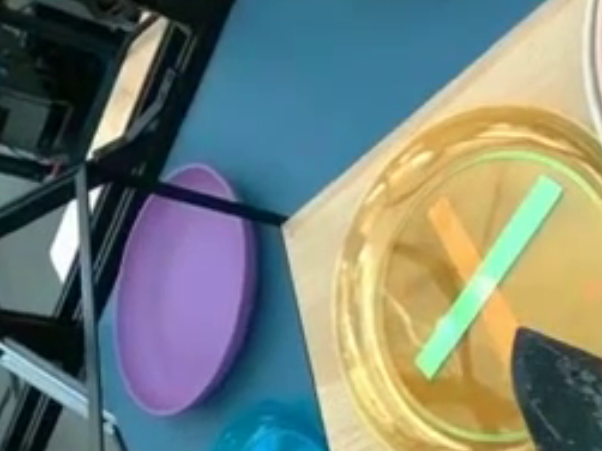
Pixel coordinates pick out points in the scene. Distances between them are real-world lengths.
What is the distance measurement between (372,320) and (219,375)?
0.573ft

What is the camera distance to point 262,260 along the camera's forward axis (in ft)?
1.81

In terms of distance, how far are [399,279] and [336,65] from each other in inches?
7.54

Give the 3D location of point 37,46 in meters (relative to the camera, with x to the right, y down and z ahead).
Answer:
(-0.931, -0.635, 2.618)

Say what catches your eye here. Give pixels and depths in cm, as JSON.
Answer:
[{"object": "yellow plate", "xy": [428, 325], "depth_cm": 37.5}, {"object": "purple plate", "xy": [185, 291], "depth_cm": 61.7}]

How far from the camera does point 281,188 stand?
55.3 centimetres

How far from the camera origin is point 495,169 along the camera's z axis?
36.4cm

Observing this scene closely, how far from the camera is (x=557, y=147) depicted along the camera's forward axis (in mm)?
342

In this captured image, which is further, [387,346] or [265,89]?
[265,89]

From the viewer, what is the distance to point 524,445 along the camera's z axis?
0.33 m

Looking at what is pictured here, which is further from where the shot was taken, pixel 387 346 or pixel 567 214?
pixel 387 346

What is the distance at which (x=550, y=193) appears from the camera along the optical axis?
34.0 centimetres

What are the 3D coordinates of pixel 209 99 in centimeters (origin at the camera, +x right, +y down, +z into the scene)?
(-7.9, -10.8, 66.0)

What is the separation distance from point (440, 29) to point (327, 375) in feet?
0.67

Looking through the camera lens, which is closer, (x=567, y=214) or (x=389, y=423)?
(x=567, y=214)

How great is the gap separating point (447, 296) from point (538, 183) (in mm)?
63

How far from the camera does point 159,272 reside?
652 millimetres

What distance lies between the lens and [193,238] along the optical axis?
0.62m
